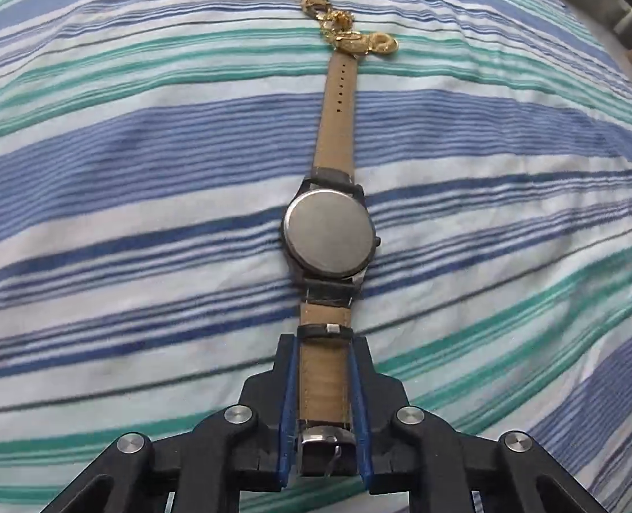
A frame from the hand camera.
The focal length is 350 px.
i need the depth for the watch at (330, 234) roughly 13.2 cm
Estimate the camera's range to the spot at pixel (291, 80). roughly 17.4 cm
Out of the spot at pixel (77, 247) and the spot at pixel (210, 157), which is closer in? the spot at pixel (77, 247)
Find the distance between the spot at pixel (77, 247) and the watch at (330, 234). roughly 10.3 cm
Camera-to-striped bedspread at (94, 222) range? roughly 12.5 cm
how far is the spot at pixel (344, 305) from the striped bedspread at (94, 222) in real life roughly 10.6 cm
